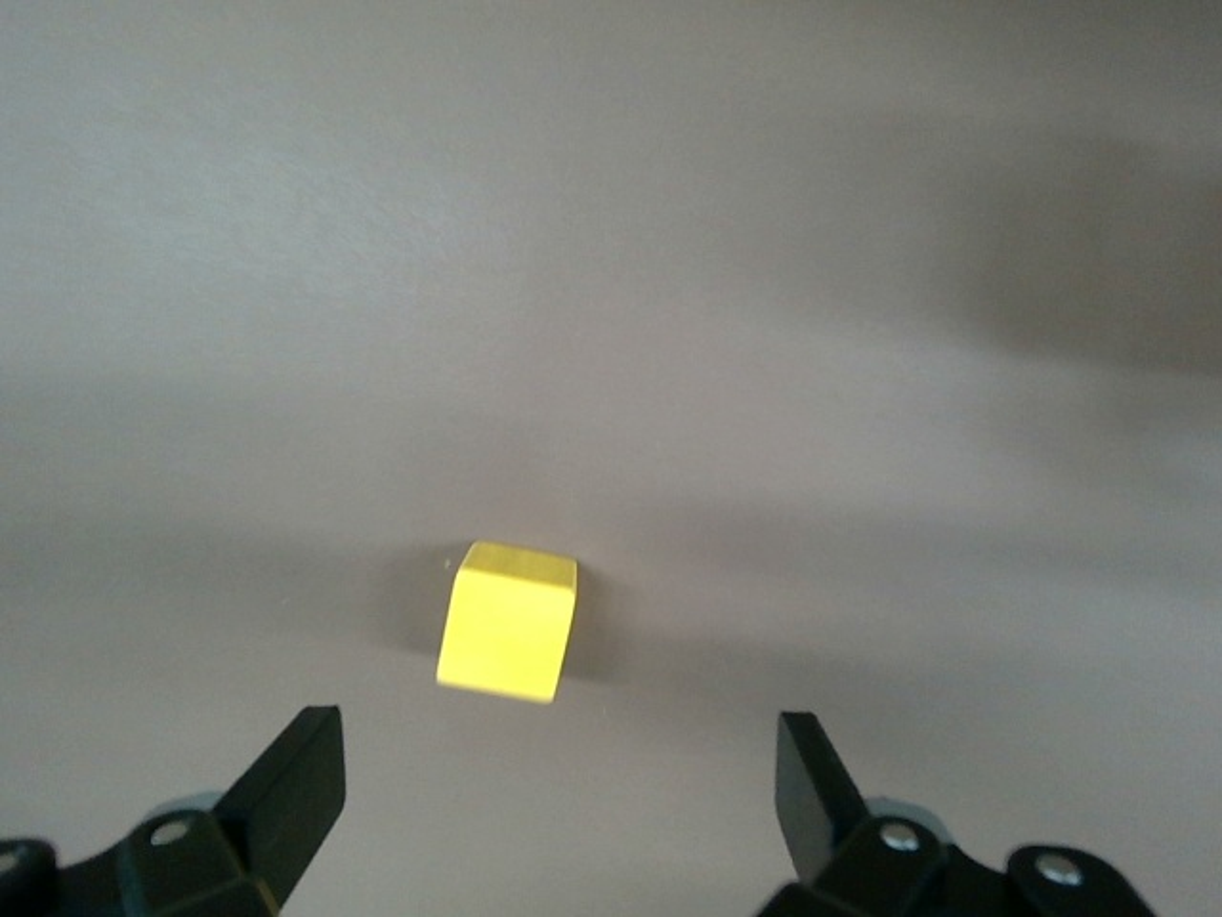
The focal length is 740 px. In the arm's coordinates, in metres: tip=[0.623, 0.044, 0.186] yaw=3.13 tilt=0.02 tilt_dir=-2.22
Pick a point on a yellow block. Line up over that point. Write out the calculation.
Yellow block: pixel (516, 593)
Spot straight below the gripper: (584, 548)
Error right in the picture: about -0.027 m
Error up in the picture: about -0.008 m
Picture right, in the arm's axes = (cos(yaw), sin(yaw)) = (cos(3.13), sin(3.13)) = (-1.000, 0.012)
Picture up, in the arm's axes = (-sin(yaw), cos(yaw)) = (-0.012, -1.000)
Move = error right * picture right + error up * picture up = -0.027 * (-1.000, 0.012) + (-0.008) * (-0.012, -1.000) = (0.027, 0.008) m
New position = tip + move = (0.623, 0.044) + (0.027, 0.008) = (0.650, 0.052) m
Distance to move = sqrt(0.027^2 + 0.008^2) = 0.028 m
Lined up to begin with (within 0.02 m)? 0.028 >= 0.02, so no
